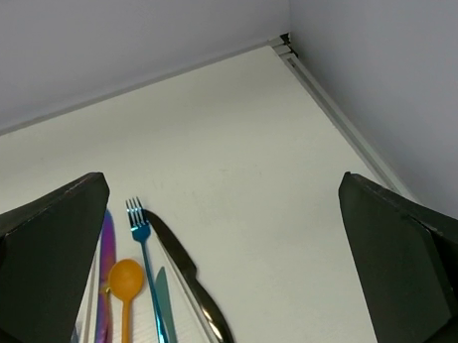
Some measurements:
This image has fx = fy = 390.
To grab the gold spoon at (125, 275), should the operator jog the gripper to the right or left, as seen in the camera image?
left
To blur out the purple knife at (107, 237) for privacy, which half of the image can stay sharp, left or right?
right
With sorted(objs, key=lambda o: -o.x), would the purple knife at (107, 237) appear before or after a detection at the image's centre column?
after
